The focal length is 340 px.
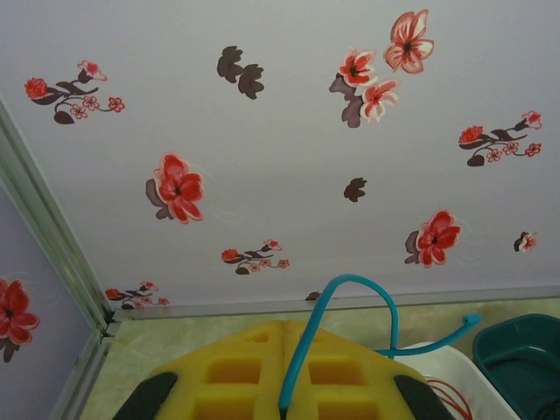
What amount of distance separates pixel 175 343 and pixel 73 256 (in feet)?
0.721

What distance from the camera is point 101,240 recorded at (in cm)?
56.1

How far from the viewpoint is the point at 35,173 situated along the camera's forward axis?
48.2 cm

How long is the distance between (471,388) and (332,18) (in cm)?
49.0

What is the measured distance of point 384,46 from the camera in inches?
15.92

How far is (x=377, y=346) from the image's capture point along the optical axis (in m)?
0.541

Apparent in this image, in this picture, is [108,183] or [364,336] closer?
[108,183]

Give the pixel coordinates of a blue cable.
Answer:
(350, 279)

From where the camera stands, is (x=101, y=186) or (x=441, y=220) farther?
(x=441, y=220)

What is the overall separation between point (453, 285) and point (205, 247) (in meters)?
0.456

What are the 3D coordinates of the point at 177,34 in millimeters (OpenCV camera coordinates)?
(-118, -202, 393)

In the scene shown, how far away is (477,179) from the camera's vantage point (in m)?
0.507

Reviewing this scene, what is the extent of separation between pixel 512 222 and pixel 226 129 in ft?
1.559

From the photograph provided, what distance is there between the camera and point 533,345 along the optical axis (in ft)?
1.669

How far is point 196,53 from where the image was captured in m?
0.405

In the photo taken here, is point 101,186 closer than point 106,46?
No

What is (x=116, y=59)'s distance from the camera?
40.6 cm

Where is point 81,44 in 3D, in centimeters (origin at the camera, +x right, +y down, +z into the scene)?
(-23.1, -19.3, 39.6)
